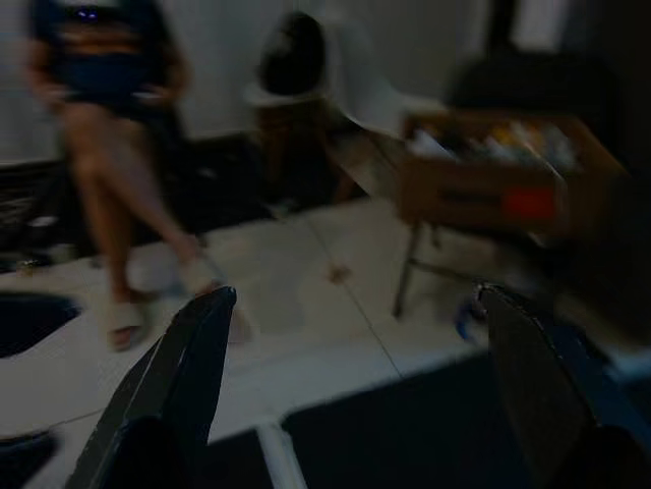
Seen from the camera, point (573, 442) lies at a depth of 69mm.
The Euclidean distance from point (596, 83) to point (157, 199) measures 1131mm.
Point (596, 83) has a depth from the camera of 990mm.
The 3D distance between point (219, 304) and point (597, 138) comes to 1161mm.
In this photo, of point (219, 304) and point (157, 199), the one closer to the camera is point (219, 304).
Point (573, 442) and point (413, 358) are 1072mm apart.
